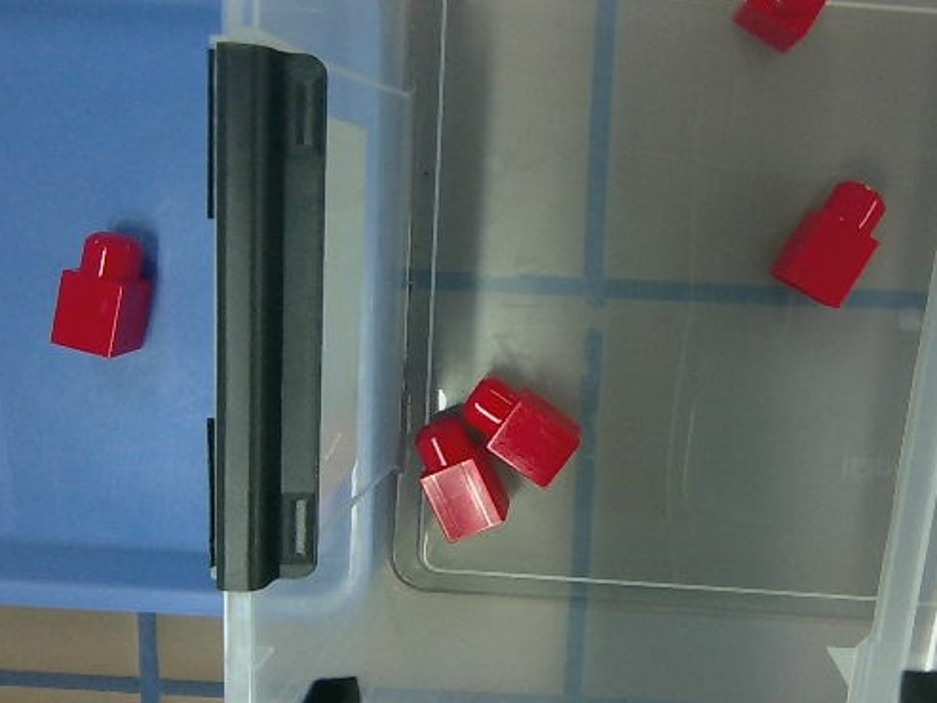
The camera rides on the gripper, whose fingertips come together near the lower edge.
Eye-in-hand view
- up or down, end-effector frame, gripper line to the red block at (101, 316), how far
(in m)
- Up by 0.056 m.
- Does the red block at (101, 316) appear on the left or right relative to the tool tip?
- Left.
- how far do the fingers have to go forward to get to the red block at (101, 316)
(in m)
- 0.273 m.
